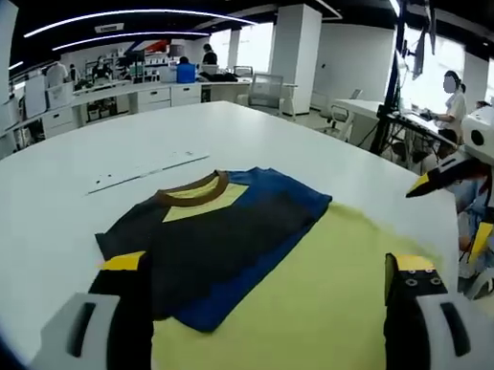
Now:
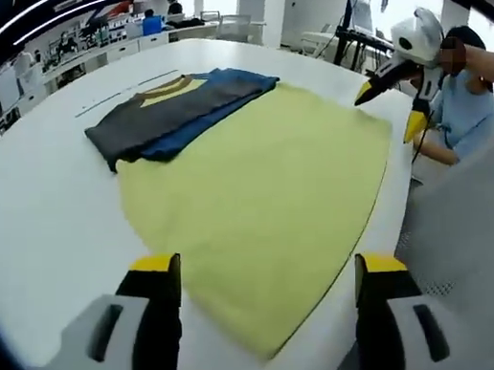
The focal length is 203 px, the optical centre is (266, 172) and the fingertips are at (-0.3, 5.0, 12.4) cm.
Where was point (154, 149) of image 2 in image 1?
[188, 317]
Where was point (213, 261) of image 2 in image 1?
out of view
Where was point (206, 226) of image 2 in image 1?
out of view
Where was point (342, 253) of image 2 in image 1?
out of view
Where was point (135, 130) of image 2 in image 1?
[159, 270]
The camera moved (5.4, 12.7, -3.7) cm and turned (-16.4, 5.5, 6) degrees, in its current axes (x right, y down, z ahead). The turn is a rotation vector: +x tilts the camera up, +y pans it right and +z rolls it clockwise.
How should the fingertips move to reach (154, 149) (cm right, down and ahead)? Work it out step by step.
Match in image 1: (188, 317)
Lens distortion: too large to triangulate
Estimated depth ≈ 21.2 cm
Right of the camera ≈ -13.1 cm
Down from the camera ≈ -2.7 cm
From the fingertips = (right, down, depth) − fingertips = (-13.1, -2.7, 21.2) − (-0.3, 5.0, 12.4) = (-12.8, -7.7, 8.8) cm
Would the fingertips close on that exact spot? no
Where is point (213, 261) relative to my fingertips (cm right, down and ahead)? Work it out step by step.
Match in image 1: out of view, so can't triangulate
Estimated depth ≈ 13.8 cm
Right of the camera ≈ -4.0 cm
Down from the camera ≈ 6.7 cm
From the fingertips = (right, down, depth) − fingertips = (-4.0, 6.7, 13.8) − (-0.3, 5.0, 12.4) = (-3.7, 1.7, 1.4) cm
Would the fingertips close on that exact spot? maybe
